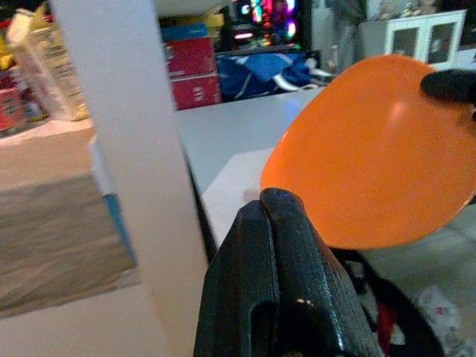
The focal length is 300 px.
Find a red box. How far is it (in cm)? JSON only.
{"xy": [190, 57], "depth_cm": 89.4}
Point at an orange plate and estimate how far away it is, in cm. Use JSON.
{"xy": [377, 156], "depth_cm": 32.4}
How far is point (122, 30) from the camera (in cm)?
29.8
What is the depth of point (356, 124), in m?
0.356
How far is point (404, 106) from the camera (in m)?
0.322
